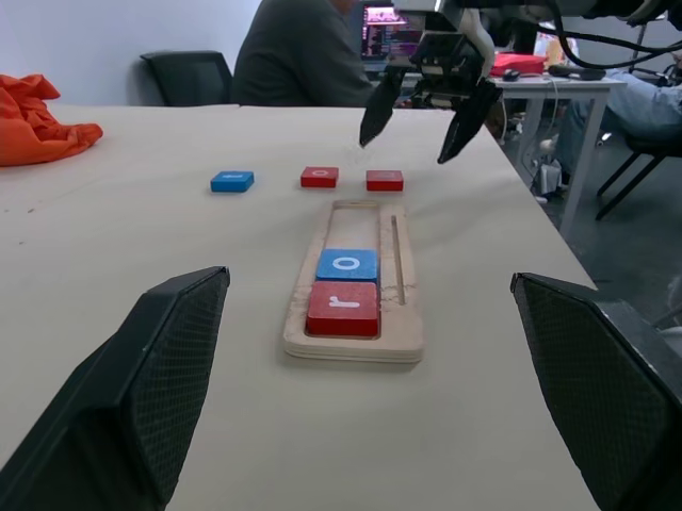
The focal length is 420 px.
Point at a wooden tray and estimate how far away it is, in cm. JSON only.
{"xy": [399, 345], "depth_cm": 18.2}
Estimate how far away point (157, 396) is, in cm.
6.3
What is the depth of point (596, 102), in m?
1.287
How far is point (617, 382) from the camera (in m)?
0.065
